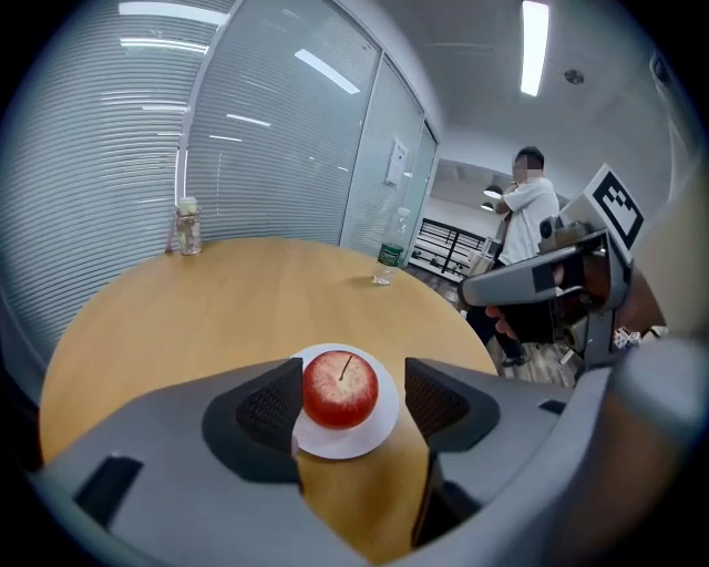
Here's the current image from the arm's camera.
In terms of distance from the camera, by what margin does point (x=278, y=270) exceed point (x=340, y=416), in centimeters? Leave out the unit.
Answer: 32.4
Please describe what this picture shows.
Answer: The picture shows a red apple on a white plate between the jaws of a gripper, on a round wooden table that also holds two clear bottles, with a person standing in the background of an office-like room.
Give me the direct distance from point (x=351, y=188) to the apple at (x=339, y=390). Answer in centimeters. Leave out the unit.
Answer: 134.4
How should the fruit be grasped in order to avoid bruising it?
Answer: It should be held gently around its sides with light, even pressure.
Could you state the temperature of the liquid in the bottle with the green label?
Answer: The temperature of the bottle's contents cannot be determined from a photograph.
What margin of depth does point (x=351, y=188) have over the apple at (x=339, y=390), in centimeters? Leave out the unit.
Answer: 106.6
Say which is more distant from the camera: point (x=413, y=138) or point (x=458, y=141).
Answer: point (x=458, y=141)
